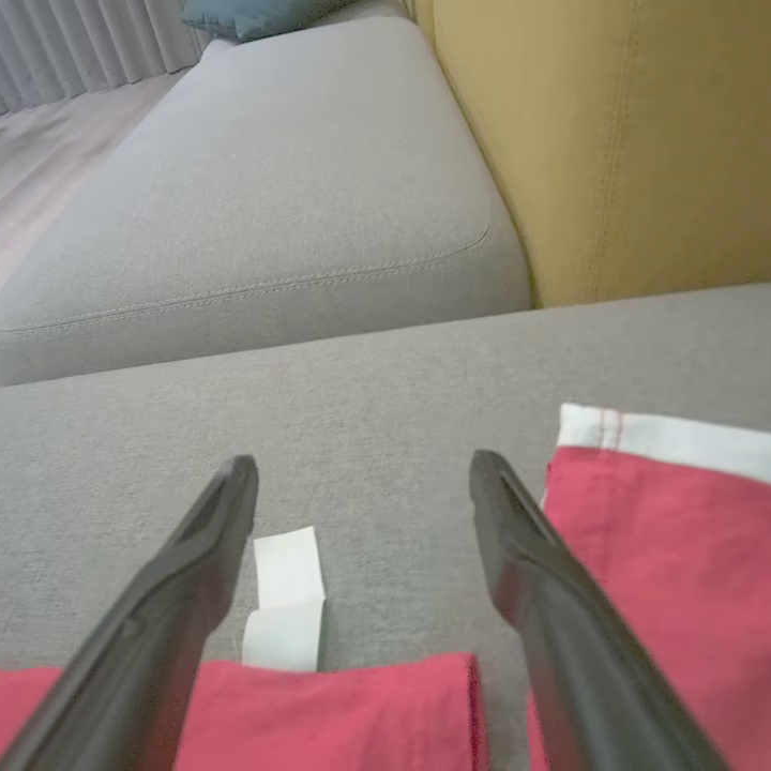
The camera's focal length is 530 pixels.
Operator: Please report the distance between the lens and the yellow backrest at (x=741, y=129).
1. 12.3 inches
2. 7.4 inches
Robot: 1.
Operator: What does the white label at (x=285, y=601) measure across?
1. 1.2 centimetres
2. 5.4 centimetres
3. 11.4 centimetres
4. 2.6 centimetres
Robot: 4.
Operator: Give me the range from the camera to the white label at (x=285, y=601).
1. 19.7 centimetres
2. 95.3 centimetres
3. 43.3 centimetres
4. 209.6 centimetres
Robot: 1.
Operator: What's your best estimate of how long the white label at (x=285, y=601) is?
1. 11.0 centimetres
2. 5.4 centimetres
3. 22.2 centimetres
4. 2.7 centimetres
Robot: 2.
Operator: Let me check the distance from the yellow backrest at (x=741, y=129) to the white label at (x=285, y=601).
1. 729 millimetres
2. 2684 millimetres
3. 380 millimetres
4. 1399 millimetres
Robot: 3.
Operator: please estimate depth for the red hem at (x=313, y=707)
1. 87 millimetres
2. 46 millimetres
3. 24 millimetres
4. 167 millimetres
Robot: 4.
